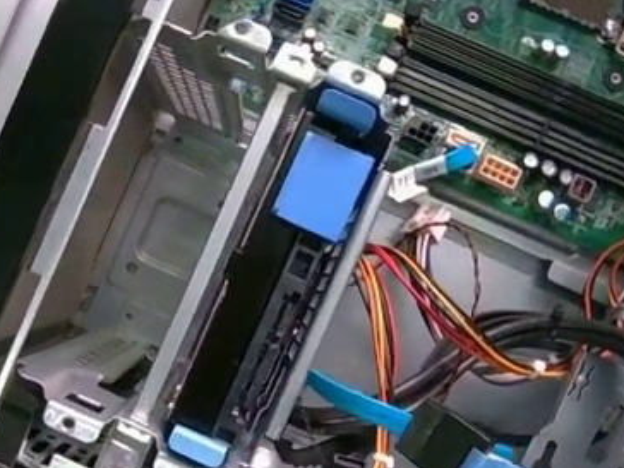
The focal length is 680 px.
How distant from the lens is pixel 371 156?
0.205m

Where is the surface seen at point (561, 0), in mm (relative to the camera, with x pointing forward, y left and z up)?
(349, -119, 112)

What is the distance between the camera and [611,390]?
0.300 metres

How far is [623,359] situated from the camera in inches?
11.64

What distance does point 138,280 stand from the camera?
34.0 cm

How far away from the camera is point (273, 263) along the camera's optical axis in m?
0.198

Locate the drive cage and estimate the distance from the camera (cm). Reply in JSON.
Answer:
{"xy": [126, 215], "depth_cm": 34.1}

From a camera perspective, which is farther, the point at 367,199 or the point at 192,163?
the point at 192,163

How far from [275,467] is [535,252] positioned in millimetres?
171

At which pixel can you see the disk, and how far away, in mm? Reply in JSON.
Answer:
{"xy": [263, 297], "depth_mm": 197}

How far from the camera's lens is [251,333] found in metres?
0.196

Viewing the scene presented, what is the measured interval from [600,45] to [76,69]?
0.888ft

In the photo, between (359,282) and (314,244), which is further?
(359,282)

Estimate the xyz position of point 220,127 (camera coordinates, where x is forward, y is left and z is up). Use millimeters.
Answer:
(322, 44, 50)

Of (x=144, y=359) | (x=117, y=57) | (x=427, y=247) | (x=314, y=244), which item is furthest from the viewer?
(x=427, y=247)

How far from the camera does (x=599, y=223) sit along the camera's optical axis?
13.67 inches

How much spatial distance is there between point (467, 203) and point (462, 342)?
0.292 ft

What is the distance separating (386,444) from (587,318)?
0.341 ft

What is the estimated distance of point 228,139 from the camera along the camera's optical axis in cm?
33.8
